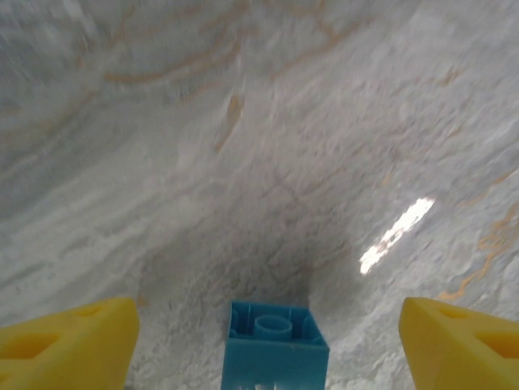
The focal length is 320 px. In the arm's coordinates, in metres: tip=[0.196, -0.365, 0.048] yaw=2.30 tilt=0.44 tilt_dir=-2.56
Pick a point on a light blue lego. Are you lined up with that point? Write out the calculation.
Light blue lego: pixel (276, 345)
Where the gripper would land: (262, 283)
Error right in the image: about 0.003 m
Error up in the image: about -0.010 m
Image right, in the arm's axes = (cos(yaw), sin(yaw)) = (cos(2.30), sin(2.30)) = (-0.666, 0.746)
Image up, in the arm's axes = (-sin(yaw), cos(yaw)) = (-0.746, -0.666)
Move = error right * image right + error up * image up = 0.003 * (-0.666, 0.746) + (-0.010) * (-0.746, -0.666) = (0.005, 0.009) m
New position = tip + move = (0.196, -0.365) + (0.005, 0.009) = (0.201, -0.356) m
Length of the move = sqrt(0.005^2 + 0.009^2) = 0.010 m
Lined up (within 0.02 m)? 0.010 < 0.02, so yes
